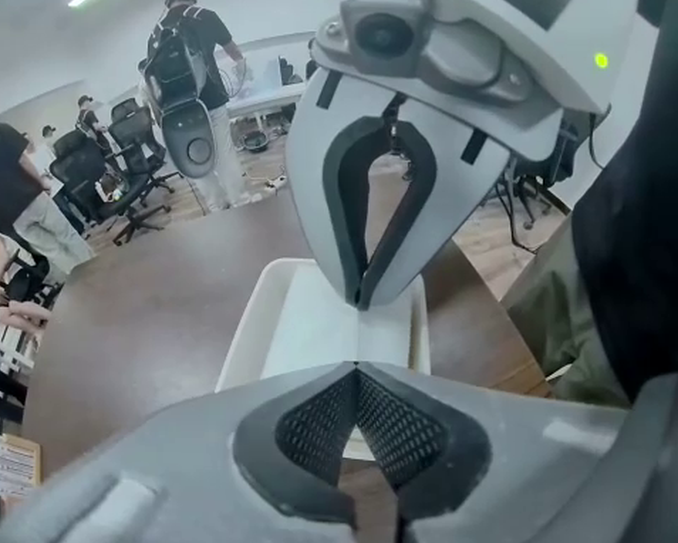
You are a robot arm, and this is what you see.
Is it the spot at pixel (482, 181) or the spot at pixel (404, 340) that's farther from the camera? the spot at pixel (404, 340)
Quick one: depth of the spot at pixel (329, 124), in cm? approx. 9.5 cm
Is it more than 24 cm from the camera to the spot at pixel (230, 242)? Answer yes or no. yes
Out of the spot at pixel (330, 184) and the spot at pixel (205, 158), which one is the farther away? the spot at pixel (205, 158)
